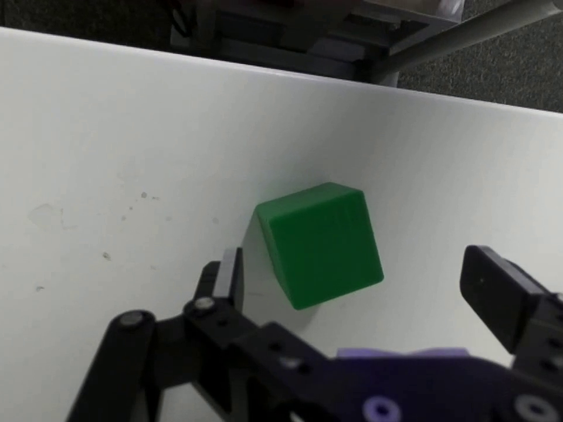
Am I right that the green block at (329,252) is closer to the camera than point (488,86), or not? Yes.
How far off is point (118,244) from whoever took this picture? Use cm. 22.9
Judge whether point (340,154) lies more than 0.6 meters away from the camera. No.
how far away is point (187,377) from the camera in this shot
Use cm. 11.4
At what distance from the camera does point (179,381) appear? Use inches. 4.5
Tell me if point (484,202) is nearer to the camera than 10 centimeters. No.
